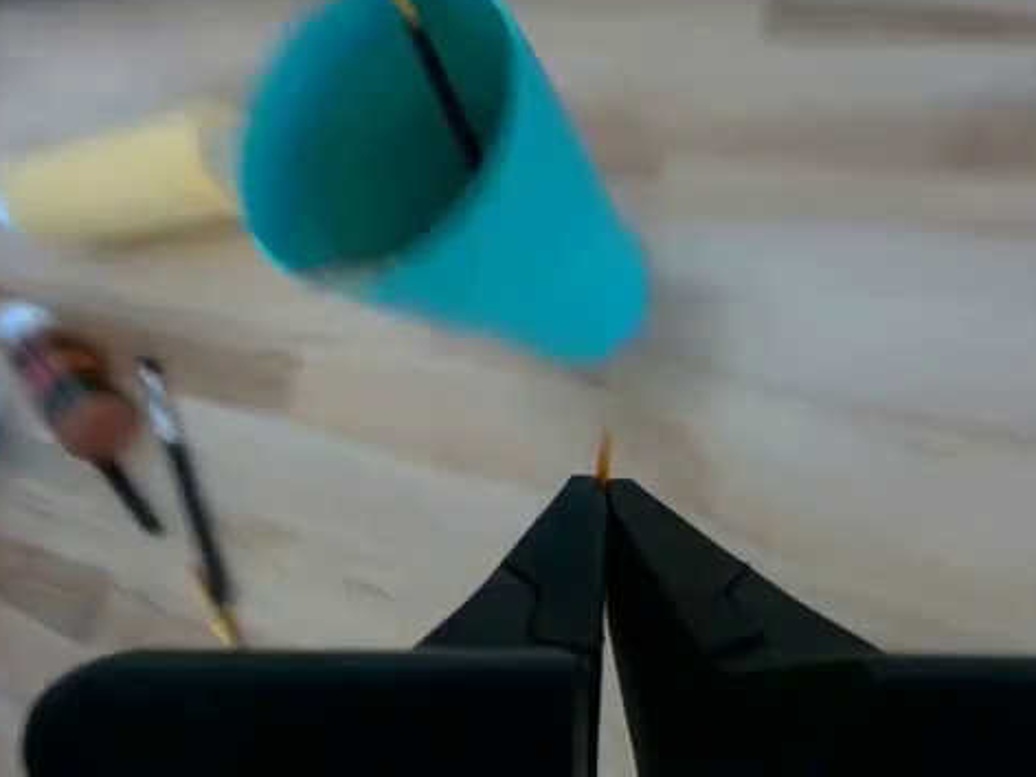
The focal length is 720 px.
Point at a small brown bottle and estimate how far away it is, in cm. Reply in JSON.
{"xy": [60, 361], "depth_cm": 34.7}
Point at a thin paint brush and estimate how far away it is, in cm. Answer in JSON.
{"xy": [459, 126], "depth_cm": 19.4}
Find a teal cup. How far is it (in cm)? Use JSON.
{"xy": [494, 249], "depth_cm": 15.3}
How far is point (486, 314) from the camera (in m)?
0.183
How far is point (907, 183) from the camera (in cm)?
23.2
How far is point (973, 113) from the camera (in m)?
0.227
